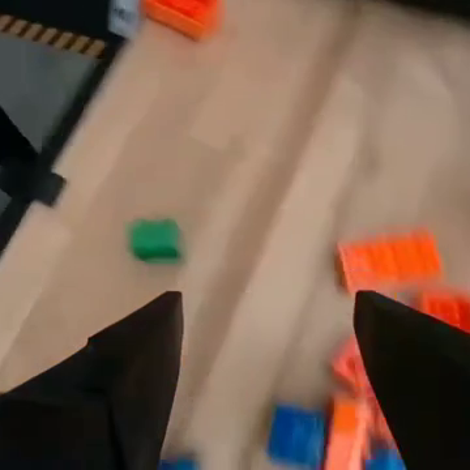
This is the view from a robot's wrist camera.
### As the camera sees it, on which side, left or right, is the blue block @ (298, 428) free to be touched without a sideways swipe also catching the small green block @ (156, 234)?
right

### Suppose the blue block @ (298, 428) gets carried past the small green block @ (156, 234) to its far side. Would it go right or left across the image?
left

